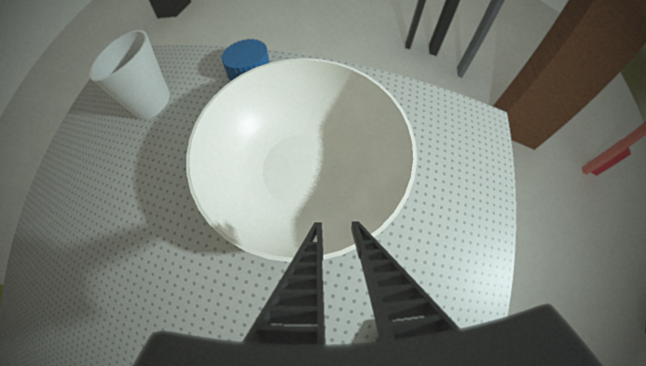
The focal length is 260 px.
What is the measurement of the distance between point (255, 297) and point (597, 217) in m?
2.336

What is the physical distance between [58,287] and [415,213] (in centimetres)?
41.9

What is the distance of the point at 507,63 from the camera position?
66.72 inches

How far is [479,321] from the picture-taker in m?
0.196

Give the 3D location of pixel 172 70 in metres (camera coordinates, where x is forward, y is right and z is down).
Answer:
(0.303, -0.207, -0.157)

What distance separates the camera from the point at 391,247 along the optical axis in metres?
0.223

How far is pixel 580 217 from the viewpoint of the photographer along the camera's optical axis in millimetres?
1200

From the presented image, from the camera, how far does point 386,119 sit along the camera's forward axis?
22.5 centimetres

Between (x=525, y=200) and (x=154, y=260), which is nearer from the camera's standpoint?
(x=154, y=260)

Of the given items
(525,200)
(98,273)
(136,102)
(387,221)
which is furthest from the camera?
(525,200)

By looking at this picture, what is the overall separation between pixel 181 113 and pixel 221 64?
0.281 feet

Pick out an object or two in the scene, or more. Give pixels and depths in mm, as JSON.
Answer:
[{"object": "cup", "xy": [132, 78], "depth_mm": 207}, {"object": "bowl", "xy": [300, 157], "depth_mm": 250}, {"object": "cap", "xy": [244, 57], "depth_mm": 270}]

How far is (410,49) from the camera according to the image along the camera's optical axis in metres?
1.648

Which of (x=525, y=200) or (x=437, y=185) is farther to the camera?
(x=525, y=200)

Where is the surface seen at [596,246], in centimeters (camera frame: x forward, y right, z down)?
(111.7, 194.7, 43.8)

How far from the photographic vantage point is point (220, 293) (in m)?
0.203

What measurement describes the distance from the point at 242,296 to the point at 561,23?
1489 millimetres

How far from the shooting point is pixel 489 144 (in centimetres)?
26.9
